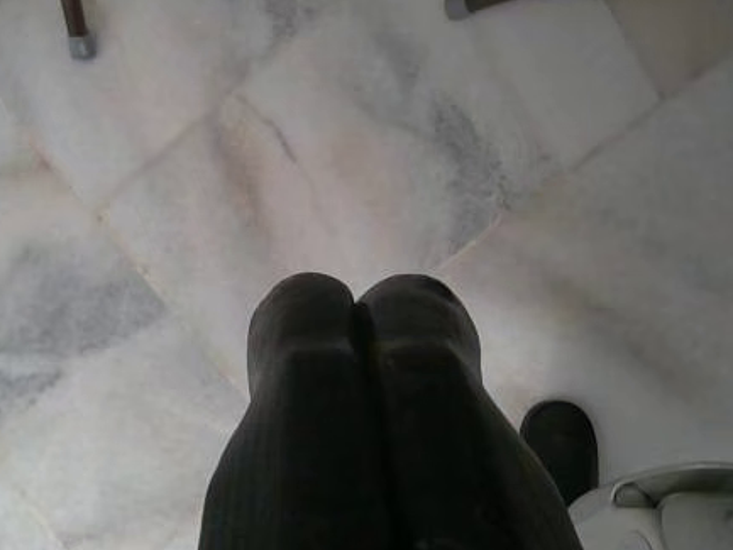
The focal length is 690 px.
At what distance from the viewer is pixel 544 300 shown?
608 millimetres

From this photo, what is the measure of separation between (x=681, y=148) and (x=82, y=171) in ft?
1.776

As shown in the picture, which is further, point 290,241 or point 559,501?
point 290,241

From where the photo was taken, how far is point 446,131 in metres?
0.624

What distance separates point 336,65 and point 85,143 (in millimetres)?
251

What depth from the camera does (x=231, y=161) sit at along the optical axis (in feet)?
2.082

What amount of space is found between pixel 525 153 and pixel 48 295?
462 mm

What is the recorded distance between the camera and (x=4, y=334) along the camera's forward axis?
64.1 cm

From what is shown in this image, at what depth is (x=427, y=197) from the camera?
2.035 ft

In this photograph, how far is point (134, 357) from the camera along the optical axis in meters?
0.631

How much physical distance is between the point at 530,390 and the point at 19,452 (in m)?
0.477

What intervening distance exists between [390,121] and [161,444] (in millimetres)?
363

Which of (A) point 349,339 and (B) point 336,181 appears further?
(B) point 336,181

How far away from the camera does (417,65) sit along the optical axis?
630 millimetres

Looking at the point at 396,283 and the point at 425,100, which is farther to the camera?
the point at 425,100

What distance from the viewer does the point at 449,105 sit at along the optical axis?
2.052 ft

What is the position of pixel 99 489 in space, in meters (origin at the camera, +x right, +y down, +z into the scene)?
(-0.250, 0.202, 0.626)

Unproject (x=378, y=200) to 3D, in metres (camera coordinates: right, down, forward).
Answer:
(0.009, -0.067, 0.623)

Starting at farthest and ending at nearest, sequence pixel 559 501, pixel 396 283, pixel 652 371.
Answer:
pixel 652 371 > pixel 396 283 > pixel 559 501

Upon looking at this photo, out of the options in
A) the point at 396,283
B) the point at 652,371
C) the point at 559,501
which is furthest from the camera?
the point at 652,371

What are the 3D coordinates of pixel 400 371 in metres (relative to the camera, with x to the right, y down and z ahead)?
(0.003, 0.010, 0.070)

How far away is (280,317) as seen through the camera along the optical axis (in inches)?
3.38

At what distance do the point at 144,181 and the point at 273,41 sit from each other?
17.8cm
